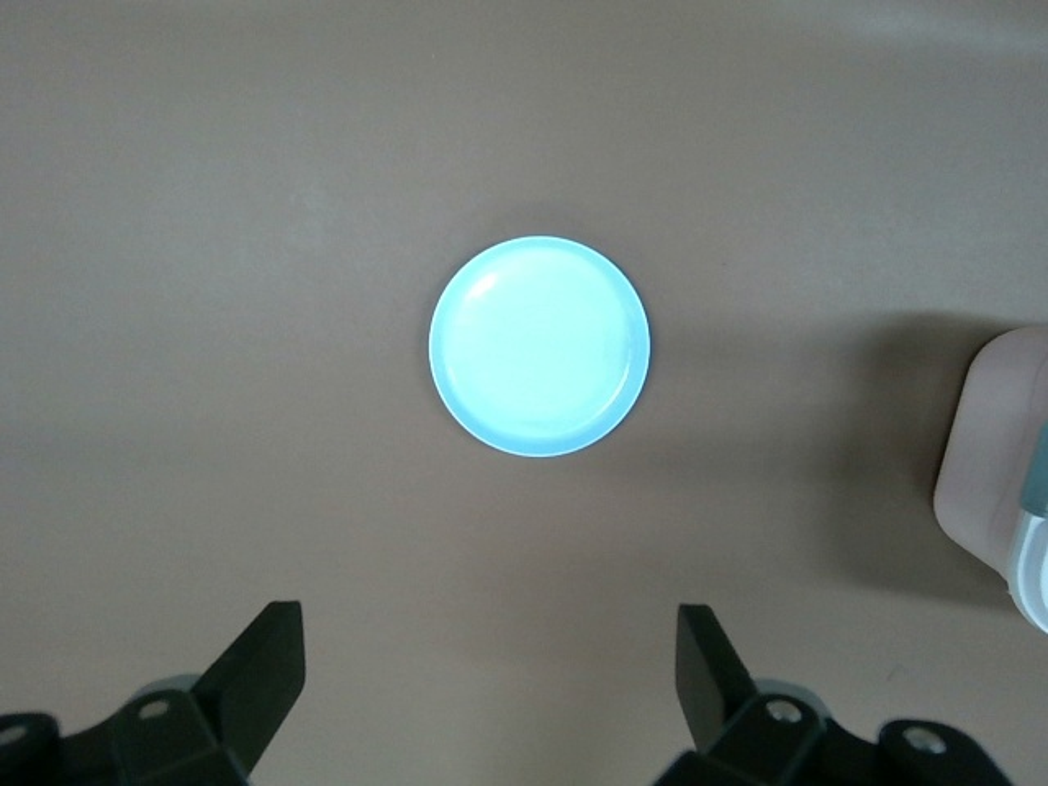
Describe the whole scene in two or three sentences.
A bright, light blue disc that looks like a plate lies near the middle of a plain grey-brown surface. At the right edge, a pale pinkish object with a teal and clear part is partly in view and casts a soft shadow. Two black gripper fingers reach in from the bottom corners.
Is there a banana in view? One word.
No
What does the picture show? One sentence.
A round, light blue plate-like object sits on a plain greyish surface, with black gripper fingers at the bottom of the view.
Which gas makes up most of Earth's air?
Nitrogen
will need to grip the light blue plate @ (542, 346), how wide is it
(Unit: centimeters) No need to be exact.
~19 centimeters
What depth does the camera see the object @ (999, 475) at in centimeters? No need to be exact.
~47 centimeters
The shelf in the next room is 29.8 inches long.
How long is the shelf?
The shelf is 29.8 inches long.
